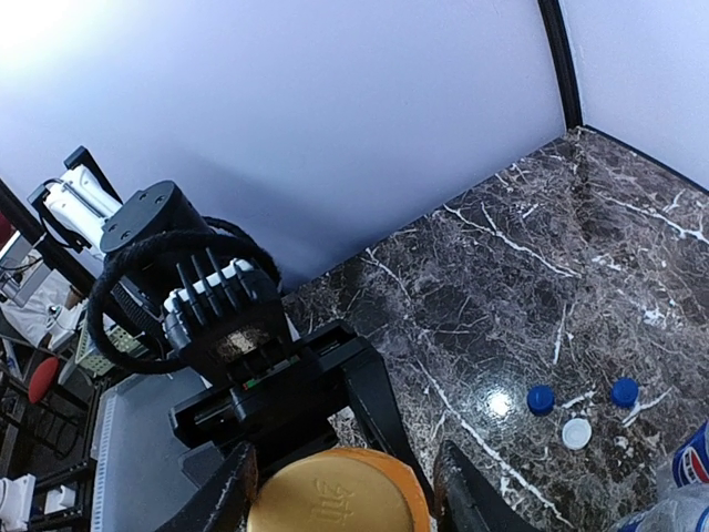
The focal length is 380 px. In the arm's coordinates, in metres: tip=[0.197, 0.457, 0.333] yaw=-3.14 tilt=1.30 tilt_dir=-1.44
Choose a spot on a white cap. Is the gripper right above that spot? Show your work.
White cap: at (577, 431)
Where the gripper would land: (345, 460)
Offset right in the image ≈ 0.117 m
Offset up in the image ≈ 0.084 m
Image right, in the arm's axes = (cos(yaw), sin(yaw)) = (cos(-3.14), sin(-3.14)) = (-1.000, -0.002)
Image up, in the arm's axes = (-sin(yaw), cos(yaw)) = (0.002, -1.000)
Move = offset right × image right + offset up × image up = 0.117 × (-1.000, -0.002) + 0.084 × (0.002, -1.000) = (-0.117, -0.084) m
New position = tip + move = (0.197, 0.457) + (-0.117, -0.084) = (0.080, 0.373) m
Length of the move = √((-0.117)² + (-0.084)²) = 0.144 m
Lined up (within 0.02 m)? 0.144 ≥ 0.02, so no
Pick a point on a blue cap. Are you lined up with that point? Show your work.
Blue cap: at (540, 398)
Where the gripper would land: (345, 460)
Offset right in the image ≈ 0.088 m
Offset up in the image ≈ 0.134 m
Image right, in the arm's axes = (cos(yaw), sin(yaw)) = (cos(-3.14), sin(-3.14)) = (-1.000, -0.002)
Image up, in the arm's axes = (-sin(yaw), cos(yaw)) = (0.002, -1.000)
Move = offset right × image right + offset up × image up = 0.088 × (-1.000, -0.002) + 0.134 × (0.002, -1.000) = (-0.088, -0.134) m
New position = tip + move = (0.197, 0.457) + (-0.088, -0.134) = (0.109, 0.323) m
Length of the move = √((-0.088)² + (-0.134)²) = 0.160 m
Lined up (within 0.02 m)? 0.160 ≥ 0.02, so no
